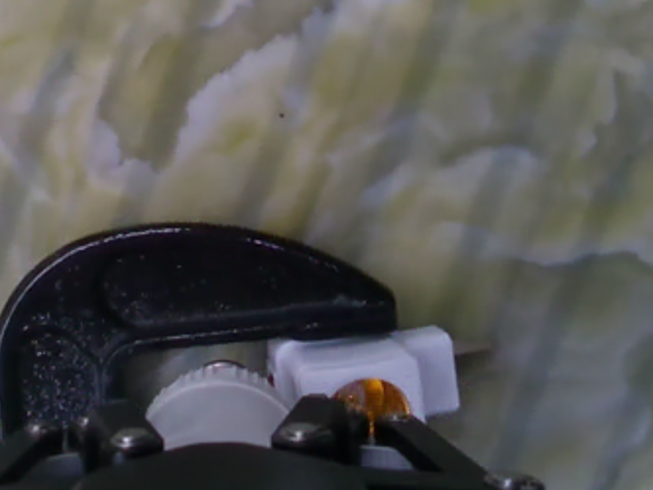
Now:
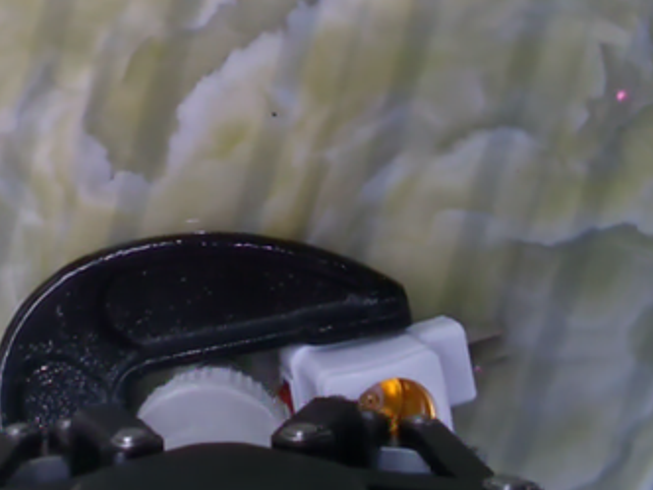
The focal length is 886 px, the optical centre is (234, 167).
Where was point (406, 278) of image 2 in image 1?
[398, 285]
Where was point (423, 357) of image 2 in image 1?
[403, 361]
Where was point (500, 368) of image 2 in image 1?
[488, 383]
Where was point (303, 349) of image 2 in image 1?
[289, 343]
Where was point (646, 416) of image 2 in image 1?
[634, 446]
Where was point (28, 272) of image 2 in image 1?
[34, 247]
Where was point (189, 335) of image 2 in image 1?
[181, 320]
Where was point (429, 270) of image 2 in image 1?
[423, 280]
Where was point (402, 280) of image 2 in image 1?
[393, 287]
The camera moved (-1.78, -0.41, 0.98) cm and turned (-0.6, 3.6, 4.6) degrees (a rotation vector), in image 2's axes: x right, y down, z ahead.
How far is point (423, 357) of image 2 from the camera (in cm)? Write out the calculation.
Match in image 1: (403, 361)
Lens distortion: small
Without the rotation = (403, 361) rotated by (0.6, -3.6, -4.6) degrees = (360, 338)
Shift in x = 360 - 423 = -63 px
Pixels from centre = 360 - 234 = 126 px
Depth = (focal length * move right - pixels from centre * move ahead) / shift = (886 * (-1.78) - 126 * 0.98) / (-63) = (-1577.08 - 123.48) / (-63) = -1700.56 / (-63) = 27.0 cm
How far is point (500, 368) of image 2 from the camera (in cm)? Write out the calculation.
Match in image 1: (488, 383)
Lens distortion: small
Without the rotation = (488, 383) rotated by (0.6, -3.6, -4.6) degrees = (444, 351)
Shift in x = 444 - 500 = -56 px
Pixels from centre = 444 - 234 = 210 px
Depth = (focal length * move right - pixels from centre * move ahead) / shift = (886 * (-1.78) - 210 * 0.98) / (-56) = (-1577.08 - 205.8) / (-56) = -1782.88 / (-56) = 31.8 cm
